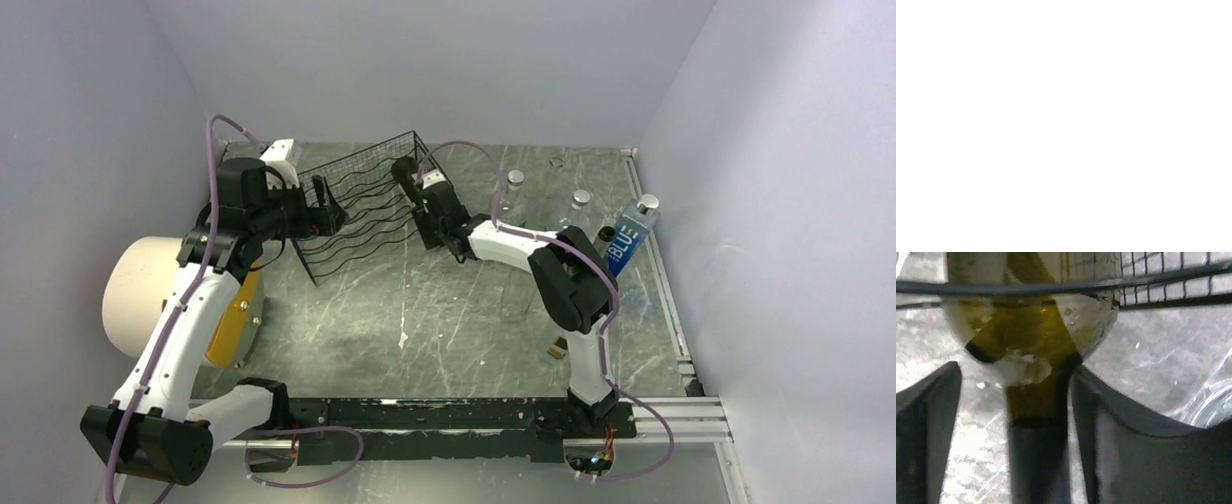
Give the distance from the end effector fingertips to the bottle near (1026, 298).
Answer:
0.053 m
